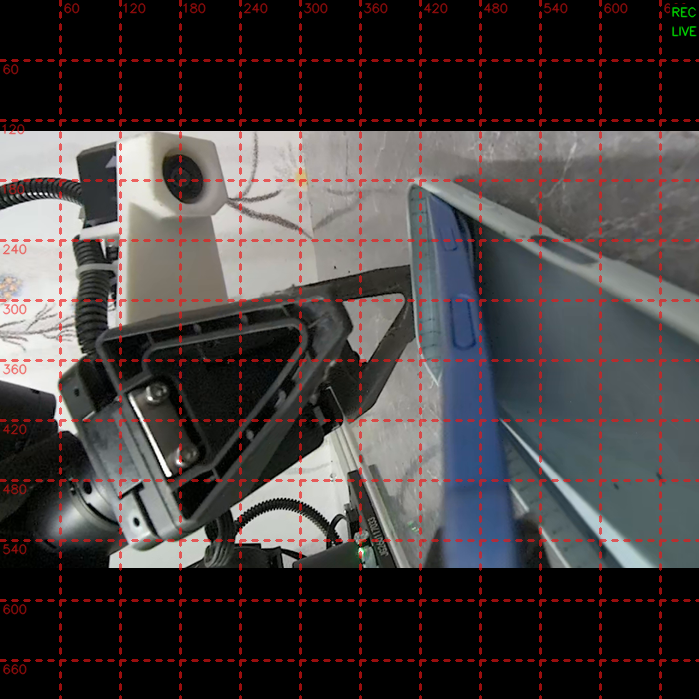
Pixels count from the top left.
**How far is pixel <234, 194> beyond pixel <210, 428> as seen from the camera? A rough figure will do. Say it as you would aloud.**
seventeen inches

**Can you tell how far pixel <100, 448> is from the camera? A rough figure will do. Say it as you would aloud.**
eight inches

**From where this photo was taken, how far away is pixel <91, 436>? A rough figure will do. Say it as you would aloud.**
eight inches

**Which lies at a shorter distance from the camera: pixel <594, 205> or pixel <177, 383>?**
pixel <594, 205>

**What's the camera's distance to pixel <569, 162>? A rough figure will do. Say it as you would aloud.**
four inches

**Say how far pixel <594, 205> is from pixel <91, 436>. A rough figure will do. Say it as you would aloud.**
seven inches

